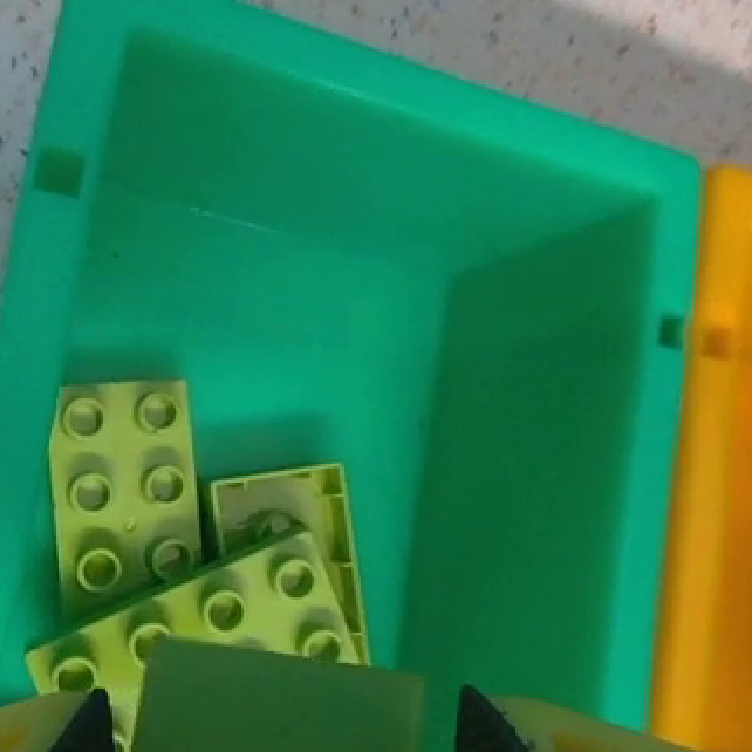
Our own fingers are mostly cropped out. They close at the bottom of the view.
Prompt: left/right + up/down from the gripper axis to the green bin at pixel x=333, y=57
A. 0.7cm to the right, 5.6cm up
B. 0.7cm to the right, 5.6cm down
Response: A.

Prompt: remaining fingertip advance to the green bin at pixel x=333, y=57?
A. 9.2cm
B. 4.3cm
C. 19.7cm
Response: A.

